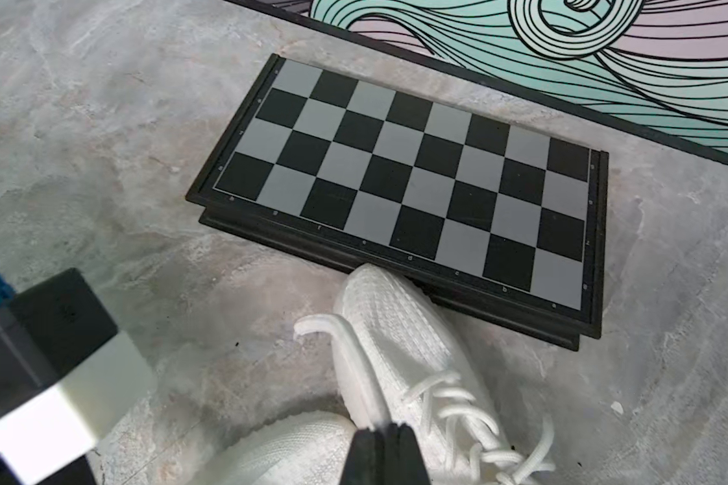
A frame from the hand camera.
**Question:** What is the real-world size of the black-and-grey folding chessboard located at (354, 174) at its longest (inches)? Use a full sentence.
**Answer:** Taking its longest dimension, the black-and-grey folding chessboard located at (354, 174) measures about 12.5 in.

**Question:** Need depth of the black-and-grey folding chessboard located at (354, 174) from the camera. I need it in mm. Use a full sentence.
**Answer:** The camera sees the black-and-grey folding chessboard located at (354, 174) at a depth of 356 mm.

